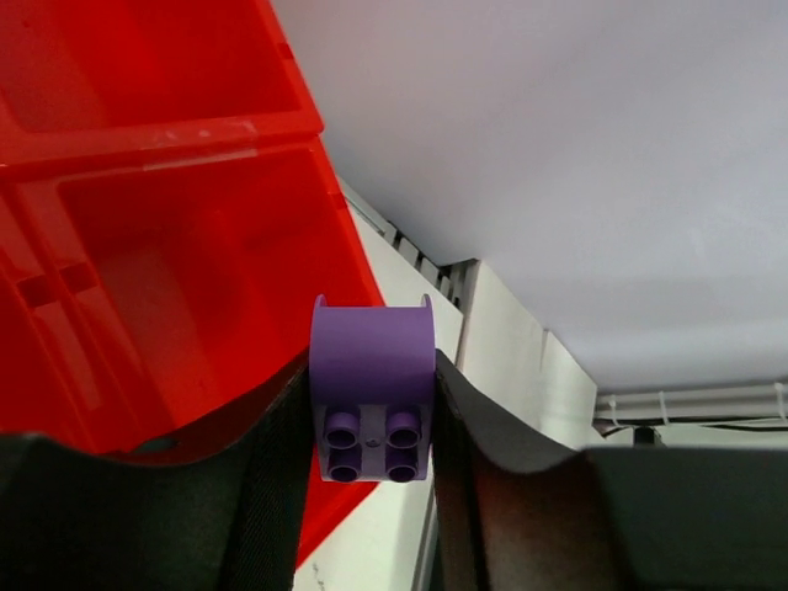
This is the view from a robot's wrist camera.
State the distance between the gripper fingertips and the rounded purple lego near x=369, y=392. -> 0.03 m
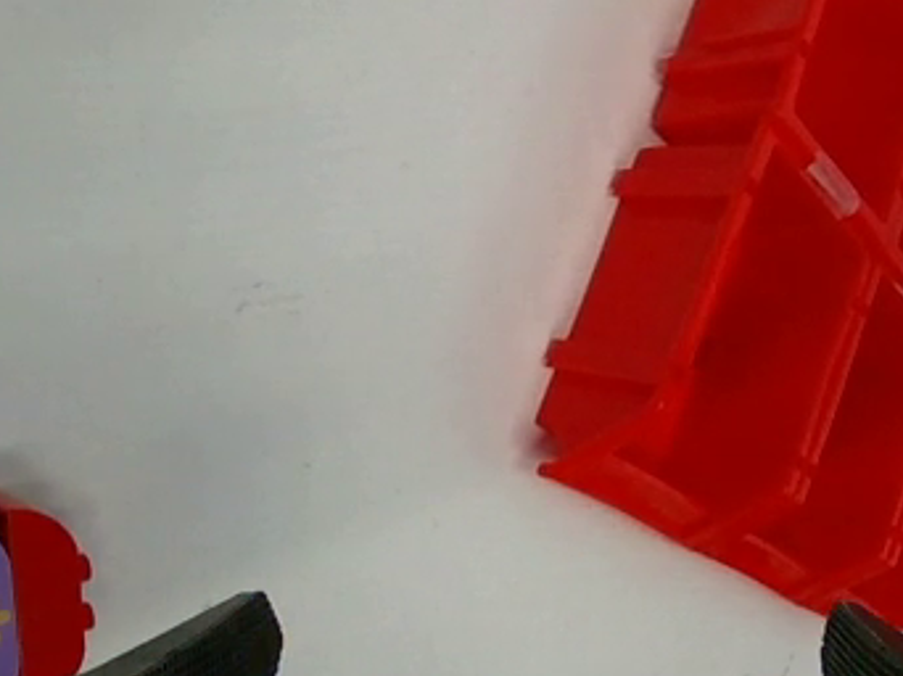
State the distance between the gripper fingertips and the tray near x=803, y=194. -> 0.39 m
